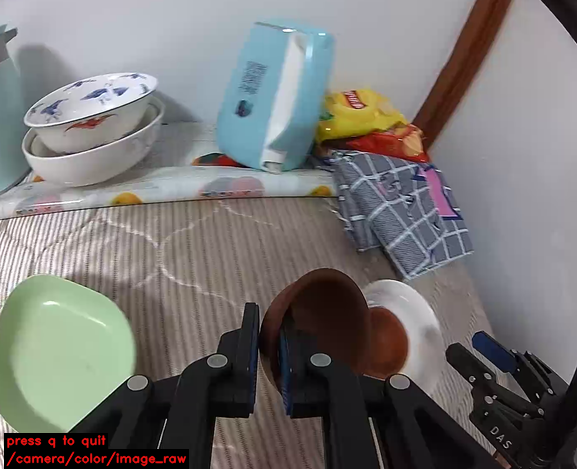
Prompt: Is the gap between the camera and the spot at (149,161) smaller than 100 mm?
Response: no

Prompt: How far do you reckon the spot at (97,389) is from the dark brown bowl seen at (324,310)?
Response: I get 187 mm.

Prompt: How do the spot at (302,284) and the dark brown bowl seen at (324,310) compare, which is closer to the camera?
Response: the spot at (302,284)

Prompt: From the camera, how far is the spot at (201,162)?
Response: 334 mm, roughly.

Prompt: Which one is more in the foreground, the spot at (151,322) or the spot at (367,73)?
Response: The spot at (151,322), it seems.

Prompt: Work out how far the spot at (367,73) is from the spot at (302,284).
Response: About 496 mm.

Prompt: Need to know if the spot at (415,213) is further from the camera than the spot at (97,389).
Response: yes

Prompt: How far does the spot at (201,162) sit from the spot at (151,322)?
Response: The distance is about 227 mm.

